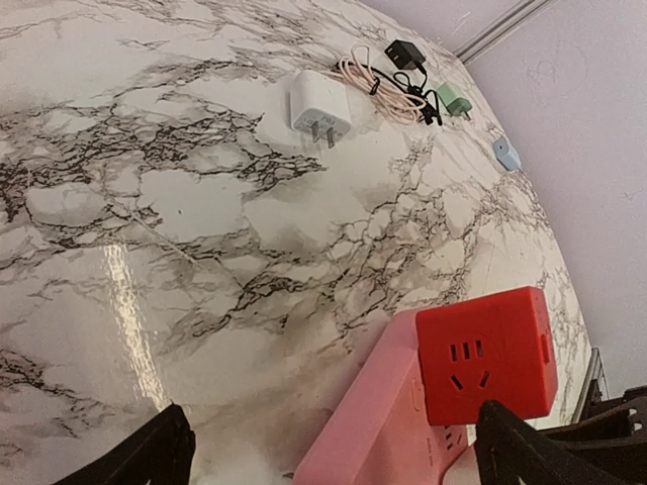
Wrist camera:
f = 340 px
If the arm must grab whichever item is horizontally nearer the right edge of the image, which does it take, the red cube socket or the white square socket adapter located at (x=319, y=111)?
the red cube socket
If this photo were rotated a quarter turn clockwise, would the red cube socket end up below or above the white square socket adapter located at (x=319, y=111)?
below
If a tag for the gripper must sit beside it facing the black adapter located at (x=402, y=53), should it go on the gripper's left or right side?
right
